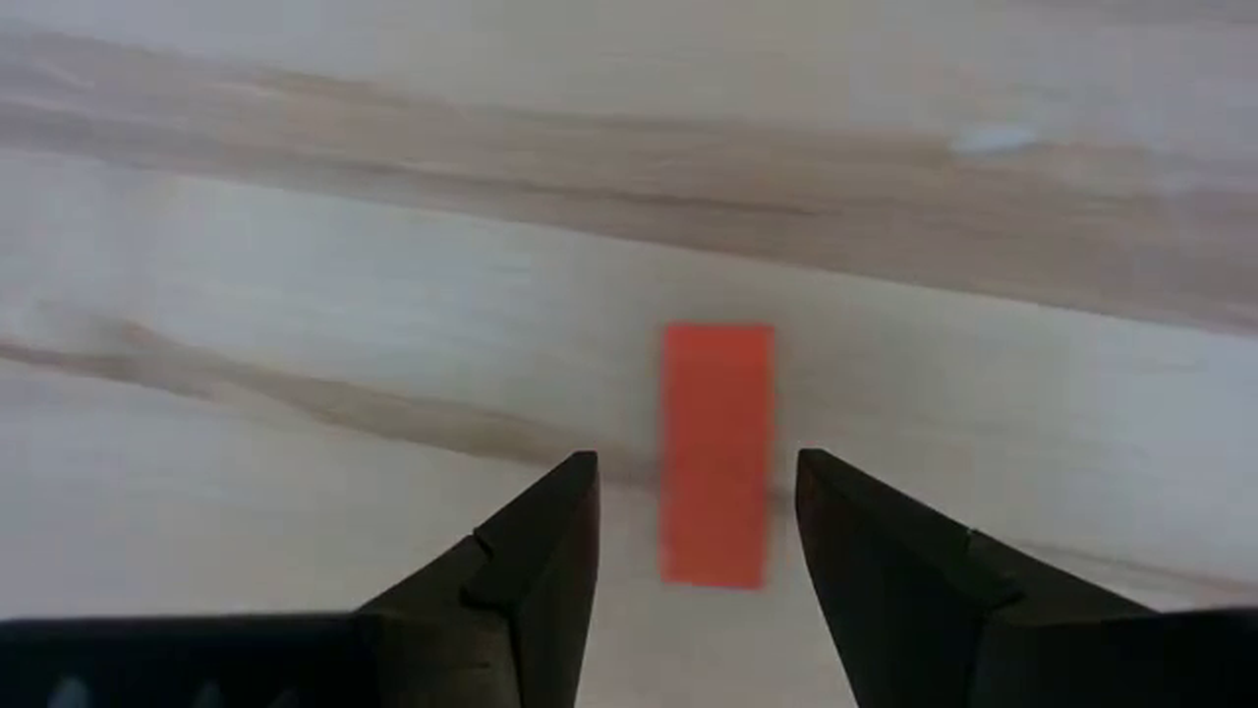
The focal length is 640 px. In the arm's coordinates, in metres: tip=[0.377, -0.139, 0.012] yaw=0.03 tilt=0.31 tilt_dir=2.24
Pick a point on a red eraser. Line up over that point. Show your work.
Red eraser: pixel (718, 453)
Going straight down, the gripper lands at: (702, 447)
Offset right in the picture: about 0.003 m
Offset up in the picture: about -0.001 m
Picture right, in the arm's axes = (cos(yaw), sin(yaw)) = (cos(0.03), sin(0.03)) = (1.000, 0.030)
Picture up, in the arm's axes = (-sin(yaw), cos(yaw)) = (-0.030, 1.000)
Move = offset right * picture right + offset up * picture up = 0.003 * (1.000, 0.030) + (-0.001) * (-0.030, 1.000) = (0.003, -0.001) m
Goal = tip + move = (0.377, -0.139) + (0.003, -0.001) = (0.380, -0.140) m
Distance to move = sqrt(0.003^2 + (-0.001)^2) = 0.003 m
Lined up before moving (within 0.02 m)? 0.003 < 0.02, so yes
